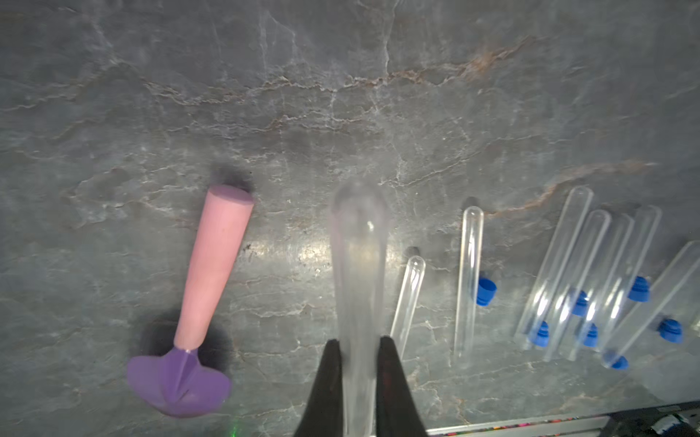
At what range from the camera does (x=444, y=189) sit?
0.179 metres

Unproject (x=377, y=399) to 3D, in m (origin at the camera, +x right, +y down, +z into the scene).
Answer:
(0.007, 0.048, 0.069)

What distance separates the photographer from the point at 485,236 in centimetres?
19.8

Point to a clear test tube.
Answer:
[358, 246]

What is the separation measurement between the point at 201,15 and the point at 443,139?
152 millimetres

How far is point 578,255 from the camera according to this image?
21.9 cm

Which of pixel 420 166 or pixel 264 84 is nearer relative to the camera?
pixel 264 84

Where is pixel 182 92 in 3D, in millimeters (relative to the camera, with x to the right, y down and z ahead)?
(-93, -63, 134)

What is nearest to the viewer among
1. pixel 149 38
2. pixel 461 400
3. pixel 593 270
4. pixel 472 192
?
pixel 149 38

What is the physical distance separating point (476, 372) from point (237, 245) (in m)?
0.263

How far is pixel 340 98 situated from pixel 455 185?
0.099 metres

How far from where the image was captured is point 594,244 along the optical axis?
0.218 meters

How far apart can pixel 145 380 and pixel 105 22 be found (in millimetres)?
198

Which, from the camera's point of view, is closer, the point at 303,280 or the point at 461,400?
the point at 303,280

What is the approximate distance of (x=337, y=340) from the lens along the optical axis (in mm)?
92

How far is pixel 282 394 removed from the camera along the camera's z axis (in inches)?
8.76

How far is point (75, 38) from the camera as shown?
4.74 inches

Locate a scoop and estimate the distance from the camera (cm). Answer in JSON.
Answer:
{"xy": [212, 265], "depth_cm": 14.3}

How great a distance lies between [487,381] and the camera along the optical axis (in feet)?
0.866
